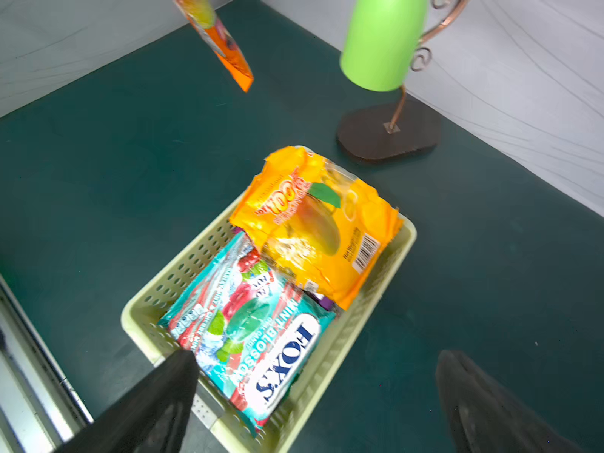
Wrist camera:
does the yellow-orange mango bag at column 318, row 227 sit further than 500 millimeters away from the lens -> No
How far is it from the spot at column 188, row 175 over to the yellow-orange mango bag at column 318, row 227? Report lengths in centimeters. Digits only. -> 28.9
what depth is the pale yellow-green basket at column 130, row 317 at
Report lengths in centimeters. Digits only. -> 27.4
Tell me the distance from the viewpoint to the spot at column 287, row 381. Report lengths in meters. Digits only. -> 0.271
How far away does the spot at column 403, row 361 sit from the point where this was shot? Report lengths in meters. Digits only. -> 0.341
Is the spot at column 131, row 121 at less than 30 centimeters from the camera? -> No
